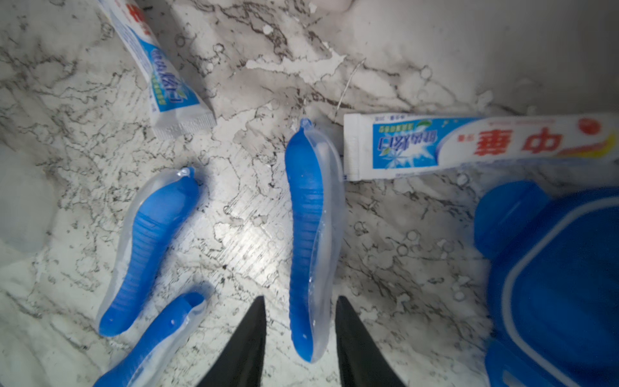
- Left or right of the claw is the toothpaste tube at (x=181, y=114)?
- left
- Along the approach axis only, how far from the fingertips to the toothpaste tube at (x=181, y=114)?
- approximately 48 millimetres
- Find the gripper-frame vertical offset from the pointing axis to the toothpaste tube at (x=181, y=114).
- 70 millimetres up
